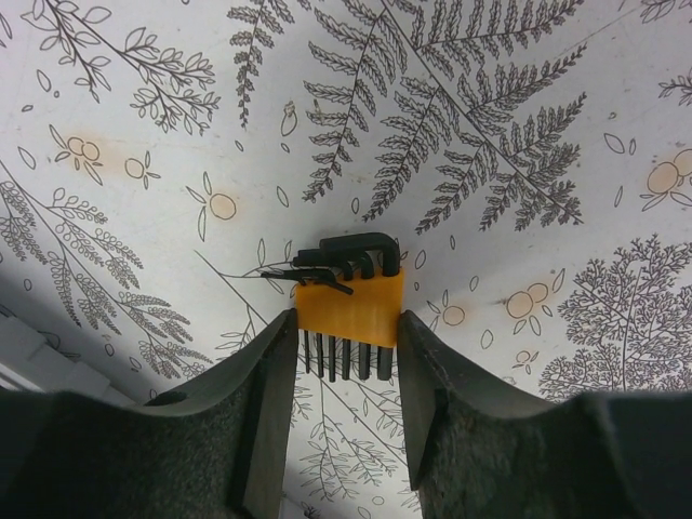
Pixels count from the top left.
Query: For this image, determine the depth of point (629, 44). Give it in metres. Format: JSON
Result: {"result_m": 0.115}
Query: Say the depth of point (211, 106). Give it in metres. Format: JSON
Result: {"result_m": 0.119}
Query: Guess how far point (674, 333) is from the lens. Give it in metres. Format: JSON
Result: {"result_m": 0.161}
Query: Is the camera more than 0.2 metres away from point (639, 261)? Format: JSON
Result: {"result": false}
Query: Estimate how far from the lens point (415, 328) is. Give it in metres. Format: JSON
Result: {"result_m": 0.119}
Query: In this picture, how far from the camera is point (558, 387), in metres? Format: JSON
Result: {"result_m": 0.172}
Query: Give the depth of point (372, 331) relative to the camera. Give it in metres. Format: JSON
Result: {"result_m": 0.143}
